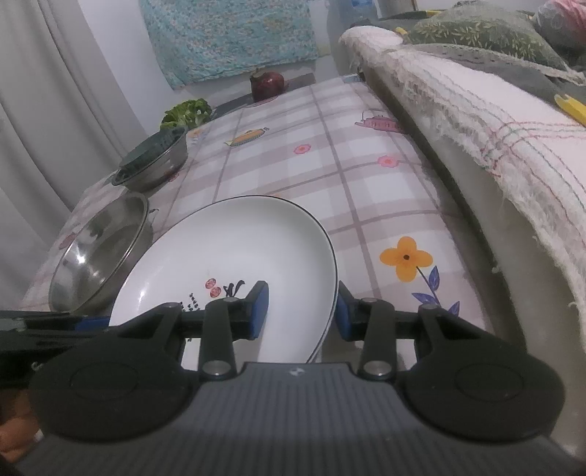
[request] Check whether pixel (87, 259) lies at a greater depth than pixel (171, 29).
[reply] No.
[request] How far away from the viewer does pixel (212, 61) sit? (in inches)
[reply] About 70.1 inches.
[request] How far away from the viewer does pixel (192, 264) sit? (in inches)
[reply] About 8.1 inches.
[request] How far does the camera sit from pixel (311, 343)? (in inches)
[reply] About 5.0 inches.
